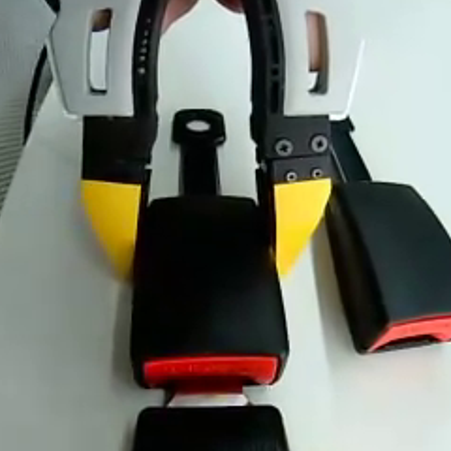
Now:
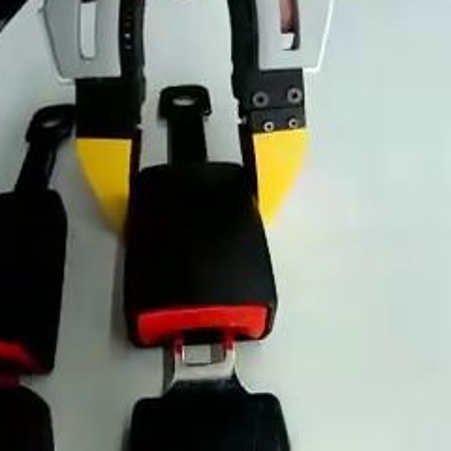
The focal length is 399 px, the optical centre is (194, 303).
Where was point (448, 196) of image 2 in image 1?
out of view
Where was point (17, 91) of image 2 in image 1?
hidden
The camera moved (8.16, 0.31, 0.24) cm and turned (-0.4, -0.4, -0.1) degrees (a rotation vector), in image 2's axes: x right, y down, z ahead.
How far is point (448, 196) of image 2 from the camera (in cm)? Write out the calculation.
In image 1: out of view, so can't triangulate
Depth by eye ~ 18.5 cm
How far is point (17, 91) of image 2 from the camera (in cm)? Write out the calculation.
In image 1: hidden, so can't triangulate
Depth by eye ~ 22.3 cm
